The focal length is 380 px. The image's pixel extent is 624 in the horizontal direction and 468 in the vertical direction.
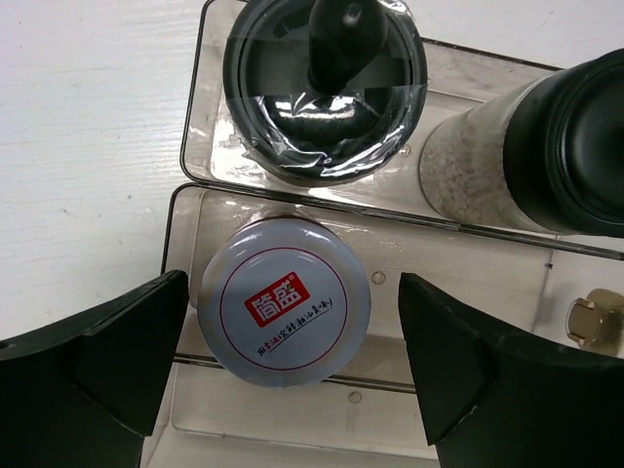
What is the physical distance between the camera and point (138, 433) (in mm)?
108

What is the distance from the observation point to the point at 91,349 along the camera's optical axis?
84 mm

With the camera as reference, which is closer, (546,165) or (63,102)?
(546,165)

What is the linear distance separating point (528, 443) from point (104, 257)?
223 millimetres

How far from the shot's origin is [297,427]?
24.4cm

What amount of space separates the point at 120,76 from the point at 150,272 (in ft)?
0.368

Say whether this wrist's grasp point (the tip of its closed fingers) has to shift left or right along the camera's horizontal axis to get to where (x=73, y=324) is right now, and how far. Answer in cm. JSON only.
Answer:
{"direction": "left", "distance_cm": 5.0}

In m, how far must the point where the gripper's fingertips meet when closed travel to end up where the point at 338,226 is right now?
0.088

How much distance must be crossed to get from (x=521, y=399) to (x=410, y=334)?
6.7 centimetres

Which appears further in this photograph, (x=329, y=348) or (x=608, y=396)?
(x=329, y=348)

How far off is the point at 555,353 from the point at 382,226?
16.4cm

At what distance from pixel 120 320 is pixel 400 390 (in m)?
0.200

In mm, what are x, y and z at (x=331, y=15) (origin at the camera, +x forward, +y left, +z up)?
(75, -5, 44)

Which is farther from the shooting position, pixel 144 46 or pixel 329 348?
pixel 144 46

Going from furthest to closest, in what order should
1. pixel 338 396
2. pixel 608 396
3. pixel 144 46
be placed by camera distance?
pixel 338 396 > pixel 144 46 > pixel 608 396

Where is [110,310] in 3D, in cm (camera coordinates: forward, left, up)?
(10.1, 5.1, -1.9)

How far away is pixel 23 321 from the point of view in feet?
0.734

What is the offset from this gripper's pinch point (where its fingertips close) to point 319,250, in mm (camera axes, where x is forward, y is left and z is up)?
(-17, -10, 12)

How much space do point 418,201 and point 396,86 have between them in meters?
0.129

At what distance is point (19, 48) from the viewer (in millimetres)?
206

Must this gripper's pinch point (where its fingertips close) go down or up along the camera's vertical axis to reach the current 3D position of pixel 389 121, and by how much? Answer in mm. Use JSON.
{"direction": "up", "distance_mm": 51}

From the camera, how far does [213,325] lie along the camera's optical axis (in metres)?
0.133

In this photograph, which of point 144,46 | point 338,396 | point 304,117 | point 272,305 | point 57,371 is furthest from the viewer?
point 338,396

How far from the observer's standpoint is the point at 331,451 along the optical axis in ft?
0.814

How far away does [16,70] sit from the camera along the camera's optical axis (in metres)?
0.207

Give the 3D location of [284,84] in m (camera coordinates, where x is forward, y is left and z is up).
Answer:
(0.110, 0.006, 0.044)

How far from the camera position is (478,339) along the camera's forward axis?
8.2 centimetres
